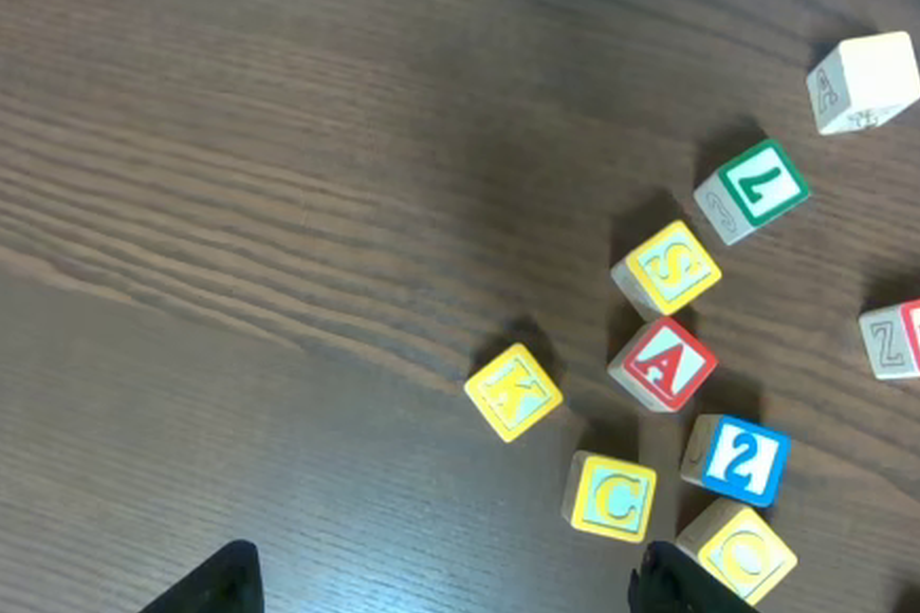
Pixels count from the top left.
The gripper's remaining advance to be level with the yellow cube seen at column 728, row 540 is 138 millimetres.
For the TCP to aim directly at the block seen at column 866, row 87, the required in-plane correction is 180 millimetres to the right and 41 millimetres up.
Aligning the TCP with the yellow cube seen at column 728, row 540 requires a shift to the right.
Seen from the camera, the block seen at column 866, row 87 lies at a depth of 287 millimetres.
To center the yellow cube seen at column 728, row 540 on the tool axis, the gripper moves 115 millimetres to the right and 119 millimetres down.
